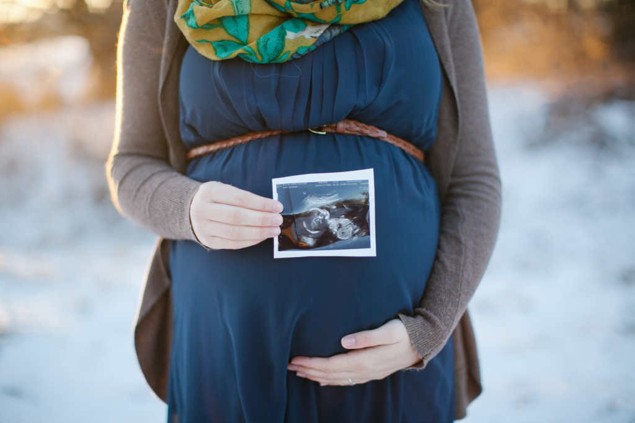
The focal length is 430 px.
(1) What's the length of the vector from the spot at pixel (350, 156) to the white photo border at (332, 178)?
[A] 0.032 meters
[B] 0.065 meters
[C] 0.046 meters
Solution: C
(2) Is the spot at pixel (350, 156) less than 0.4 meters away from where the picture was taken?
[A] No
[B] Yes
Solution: A
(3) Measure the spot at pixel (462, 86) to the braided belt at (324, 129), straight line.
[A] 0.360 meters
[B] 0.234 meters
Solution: B
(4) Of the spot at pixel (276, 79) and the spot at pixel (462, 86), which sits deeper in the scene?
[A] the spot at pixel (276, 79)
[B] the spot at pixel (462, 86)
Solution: B
